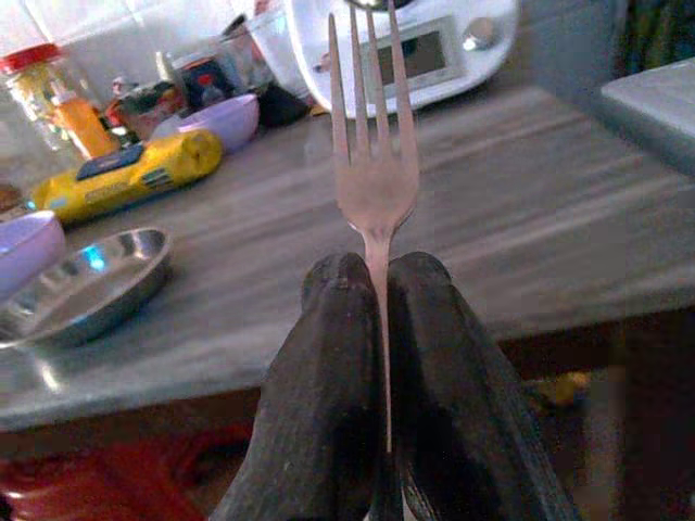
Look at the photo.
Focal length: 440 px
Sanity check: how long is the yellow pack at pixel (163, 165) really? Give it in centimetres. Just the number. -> 25.9
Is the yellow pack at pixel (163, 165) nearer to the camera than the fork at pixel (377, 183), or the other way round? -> fork
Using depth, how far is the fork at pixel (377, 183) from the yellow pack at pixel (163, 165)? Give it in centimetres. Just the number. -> 52.5
